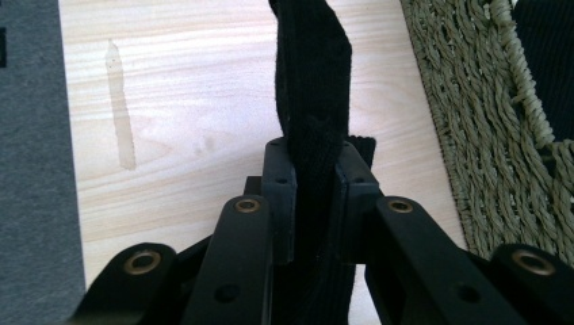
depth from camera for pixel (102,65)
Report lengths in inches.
About 7.6 inches from the camera.
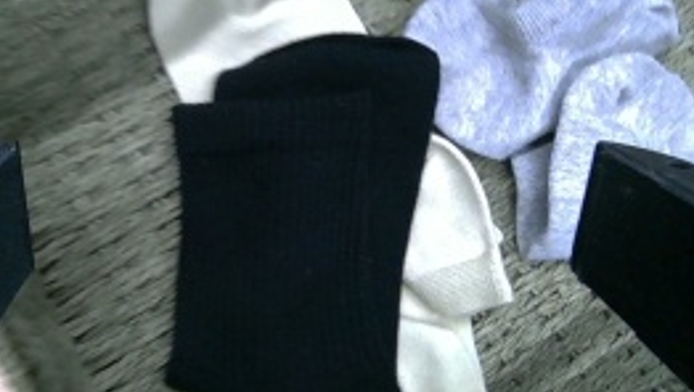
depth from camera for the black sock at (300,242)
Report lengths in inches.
About 8.0 inches from the camera.
